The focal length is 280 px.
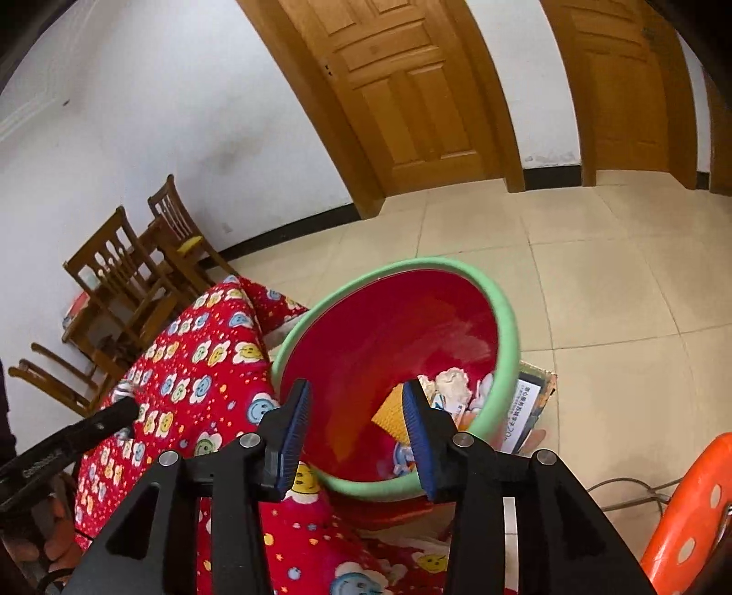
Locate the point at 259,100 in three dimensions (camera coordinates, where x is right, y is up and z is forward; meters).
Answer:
(-0.565, 1.198, 1.189)

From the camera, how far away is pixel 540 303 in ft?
2.55

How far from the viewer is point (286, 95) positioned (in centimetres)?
114.7

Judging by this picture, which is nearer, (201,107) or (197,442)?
(197,442)

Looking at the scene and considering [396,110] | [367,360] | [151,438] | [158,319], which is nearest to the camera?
[151,438]

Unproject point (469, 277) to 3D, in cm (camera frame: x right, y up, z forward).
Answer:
(9.8, 3.2, 23.8)

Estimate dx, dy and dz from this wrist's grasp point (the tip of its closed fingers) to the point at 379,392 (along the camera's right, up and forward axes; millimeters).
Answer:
(29, -86, 295)

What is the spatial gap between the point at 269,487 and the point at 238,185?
6.735ft

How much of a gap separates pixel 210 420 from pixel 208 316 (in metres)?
0.21

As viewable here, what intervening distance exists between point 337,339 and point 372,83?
155.1cm

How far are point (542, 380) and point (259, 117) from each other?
1.76m

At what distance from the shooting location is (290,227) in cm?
188.3

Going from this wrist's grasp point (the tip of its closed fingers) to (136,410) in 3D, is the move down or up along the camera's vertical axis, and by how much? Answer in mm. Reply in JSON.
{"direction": "down", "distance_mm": 34}

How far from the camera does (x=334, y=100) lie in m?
1.28

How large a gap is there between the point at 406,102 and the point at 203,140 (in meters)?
1.32

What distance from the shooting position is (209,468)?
6.4 cm

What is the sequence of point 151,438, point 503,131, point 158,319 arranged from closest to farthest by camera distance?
1. point 151,438
2. point 503,131
3. point 158,319

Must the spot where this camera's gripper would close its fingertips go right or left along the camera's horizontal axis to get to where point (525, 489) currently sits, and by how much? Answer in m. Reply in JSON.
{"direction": "right", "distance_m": 0.046}

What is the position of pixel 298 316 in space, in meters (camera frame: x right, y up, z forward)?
(-0.125, -0.008, 0.572)

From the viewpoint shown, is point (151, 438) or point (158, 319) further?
point (158, 319)

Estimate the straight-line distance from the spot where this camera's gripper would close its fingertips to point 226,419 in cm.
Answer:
16.2

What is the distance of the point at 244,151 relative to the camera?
1476mm

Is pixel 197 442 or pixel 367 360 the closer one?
pixel 197 442

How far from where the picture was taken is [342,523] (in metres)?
0.14

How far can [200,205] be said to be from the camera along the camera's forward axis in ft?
6.25

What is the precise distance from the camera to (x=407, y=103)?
1233 millimetres

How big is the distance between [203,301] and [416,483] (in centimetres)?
43.8
